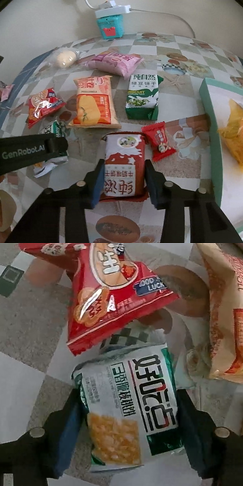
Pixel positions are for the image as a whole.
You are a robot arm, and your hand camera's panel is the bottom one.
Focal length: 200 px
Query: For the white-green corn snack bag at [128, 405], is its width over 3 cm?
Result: Yep
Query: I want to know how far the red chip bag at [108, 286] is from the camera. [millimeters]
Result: Estimated at 99 mm.
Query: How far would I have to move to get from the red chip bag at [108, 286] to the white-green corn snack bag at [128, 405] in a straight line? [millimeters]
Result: Estimated: 62 mm.
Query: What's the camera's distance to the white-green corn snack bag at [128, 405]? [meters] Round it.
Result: Looks like 0.10 m.
